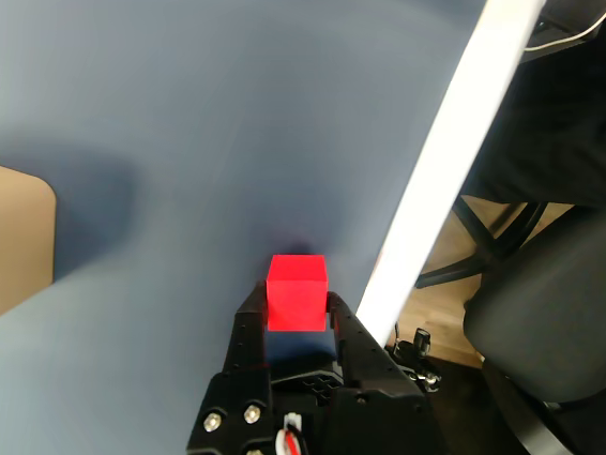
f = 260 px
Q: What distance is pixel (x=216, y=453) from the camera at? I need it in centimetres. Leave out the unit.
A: 6.8
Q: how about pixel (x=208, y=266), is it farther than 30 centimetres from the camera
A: no
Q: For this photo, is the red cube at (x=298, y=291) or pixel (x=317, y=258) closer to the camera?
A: red cube at (x=298, y=291)
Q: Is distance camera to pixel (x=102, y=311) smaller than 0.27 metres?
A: yes
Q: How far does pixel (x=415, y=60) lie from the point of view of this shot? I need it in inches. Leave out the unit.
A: 6.2
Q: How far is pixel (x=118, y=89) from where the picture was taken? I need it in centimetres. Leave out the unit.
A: 15.2
